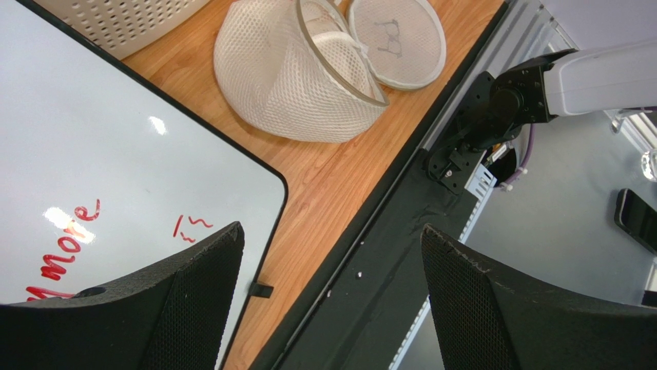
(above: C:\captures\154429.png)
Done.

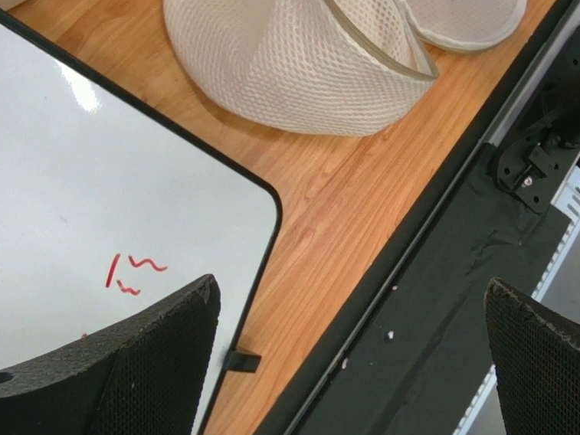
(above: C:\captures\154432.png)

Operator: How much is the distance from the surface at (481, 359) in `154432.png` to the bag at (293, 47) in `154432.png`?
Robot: 30 cm
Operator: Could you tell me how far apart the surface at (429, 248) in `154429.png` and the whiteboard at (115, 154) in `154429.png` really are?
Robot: 21 cm
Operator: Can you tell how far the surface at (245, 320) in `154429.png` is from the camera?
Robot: 36 cm
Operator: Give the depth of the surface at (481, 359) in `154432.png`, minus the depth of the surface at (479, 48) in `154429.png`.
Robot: -12 cm
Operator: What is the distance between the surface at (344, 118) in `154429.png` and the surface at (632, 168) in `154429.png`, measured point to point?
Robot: 63 cm
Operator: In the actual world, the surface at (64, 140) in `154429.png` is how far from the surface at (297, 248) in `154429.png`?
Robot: 24 cm
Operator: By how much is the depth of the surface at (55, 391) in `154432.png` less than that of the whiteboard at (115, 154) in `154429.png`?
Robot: 15 cm
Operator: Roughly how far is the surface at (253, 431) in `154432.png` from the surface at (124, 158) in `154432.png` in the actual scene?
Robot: 22 cm
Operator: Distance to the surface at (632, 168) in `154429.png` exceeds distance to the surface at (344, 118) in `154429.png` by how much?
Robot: 30 cm
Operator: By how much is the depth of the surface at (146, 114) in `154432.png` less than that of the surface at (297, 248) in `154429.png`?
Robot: 11 cm
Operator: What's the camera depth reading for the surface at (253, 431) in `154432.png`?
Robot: 37 cm
